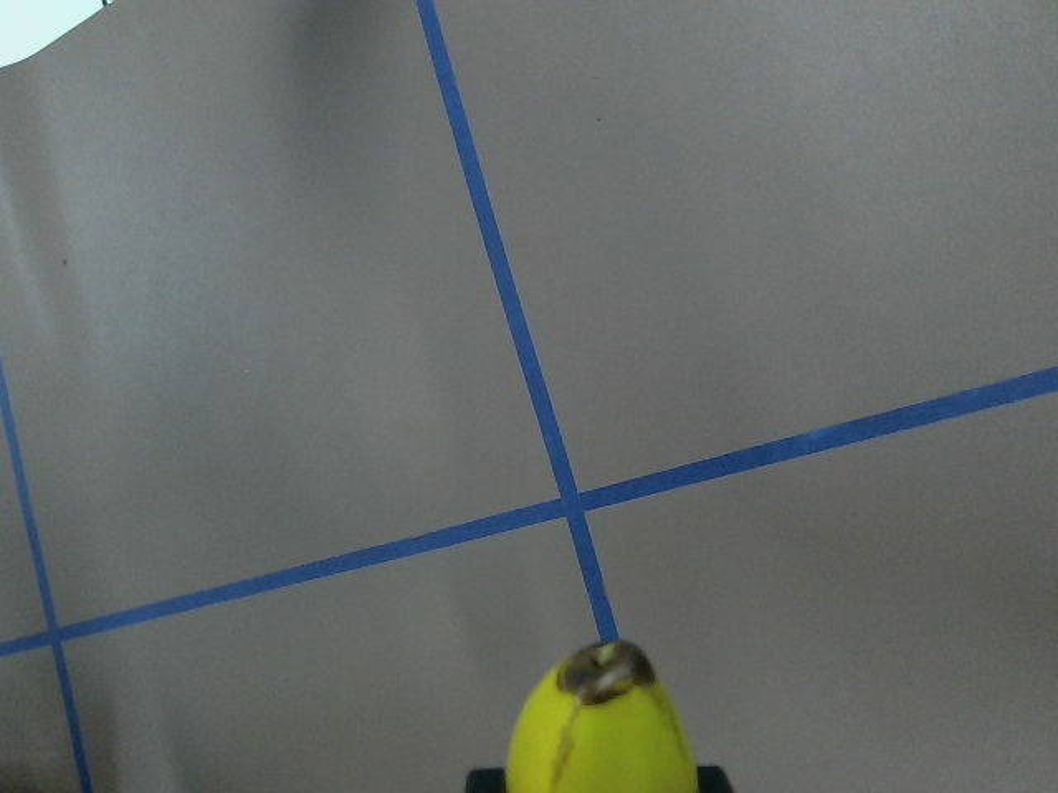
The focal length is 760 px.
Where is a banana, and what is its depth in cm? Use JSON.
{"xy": [597, 727], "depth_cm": 12.5}
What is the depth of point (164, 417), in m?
0.499
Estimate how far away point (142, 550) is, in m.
0.507
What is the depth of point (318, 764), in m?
0.456
